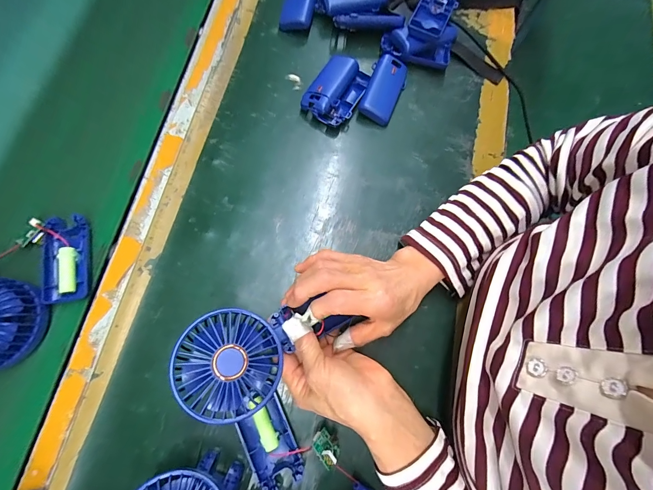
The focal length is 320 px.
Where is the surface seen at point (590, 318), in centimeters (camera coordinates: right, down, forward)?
(17.1, 4.8, 20.6)

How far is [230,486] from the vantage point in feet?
0.94

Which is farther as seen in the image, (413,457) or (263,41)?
(263,41)

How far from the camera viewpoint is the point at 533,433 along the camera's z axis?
0.20 metres

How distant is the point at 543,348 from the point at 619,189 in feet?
0.40

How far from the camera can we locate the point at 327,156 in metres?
0.40

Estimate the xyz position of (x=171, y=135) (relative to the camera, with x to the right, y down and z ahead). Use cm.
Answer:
(-19.0, -13.4, 39.0)

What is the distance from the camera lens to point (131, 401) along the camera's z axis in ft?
1.03

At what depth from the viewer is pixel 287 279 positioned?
1.174ft

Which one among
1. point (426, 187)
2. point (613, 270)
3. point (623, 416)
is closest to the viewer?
point (623, 416)

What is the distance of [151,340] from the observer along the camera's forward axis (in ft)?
1.07

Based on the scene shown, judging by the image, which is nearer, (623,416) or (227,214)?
(623,416)

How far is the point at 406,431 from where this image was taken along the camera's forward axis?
0.25 m

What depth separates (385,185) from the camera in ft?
1.29

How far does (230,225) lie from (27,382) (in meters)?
0.44

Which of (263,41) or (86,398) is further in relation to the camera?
(263,41)

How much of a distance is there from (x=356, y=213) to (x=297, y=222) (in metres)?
0.07

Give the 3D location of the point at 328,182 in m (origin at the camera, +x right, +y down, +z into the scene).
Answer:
(0.003, -0.076, 0.390)

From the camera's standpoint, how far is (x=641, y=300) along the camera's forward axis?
186 millimetres

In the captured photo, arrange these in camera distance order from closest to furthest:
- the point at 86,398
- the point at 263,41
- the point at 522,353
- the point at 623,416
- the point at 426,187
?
the point at 623,416 < the point at 522,353 < the point at 86,398 < the point at 426,187 < the point at 263,41

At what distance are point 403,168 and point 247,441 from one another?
34.7 centimetres

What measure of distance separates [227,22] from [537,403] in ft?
1.80

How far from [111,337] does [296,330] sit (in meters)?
0.20
